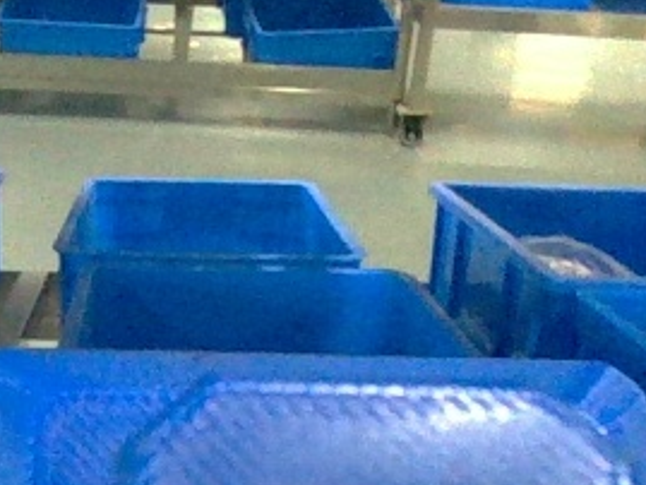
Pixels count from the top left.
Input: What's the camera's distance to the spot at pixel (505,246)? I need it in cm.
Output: 111.6 cm
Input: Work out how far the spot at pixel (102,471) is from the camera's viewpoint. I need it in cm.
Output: 7.5 cm
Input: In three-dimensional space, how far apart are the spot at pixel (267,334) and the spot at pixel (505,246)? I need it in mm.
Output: 301 mm
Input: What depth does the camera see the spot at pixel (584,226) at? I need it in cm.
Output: 145.5 cm
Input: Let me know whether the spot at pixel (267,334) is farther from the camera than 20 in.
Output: Yes
